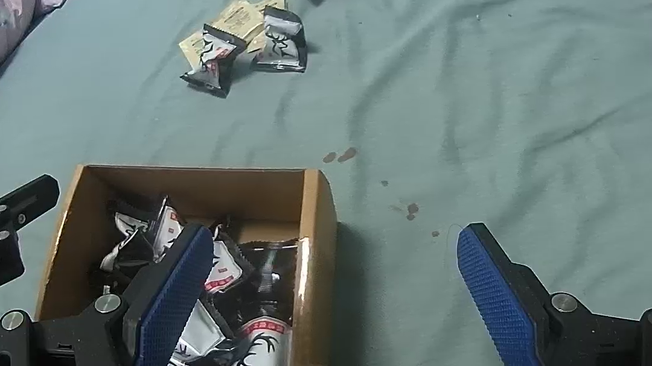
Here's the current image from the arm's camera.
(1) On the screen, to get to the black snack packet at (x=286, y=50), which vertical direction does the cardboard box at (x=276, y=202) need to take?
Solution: up
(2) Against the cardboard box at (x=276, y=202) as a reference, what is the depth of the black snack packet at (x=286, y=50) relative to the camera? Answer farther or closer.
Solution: farther
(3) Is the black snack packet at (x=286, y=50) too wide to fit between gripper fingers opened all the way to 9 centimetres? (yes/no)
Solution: no
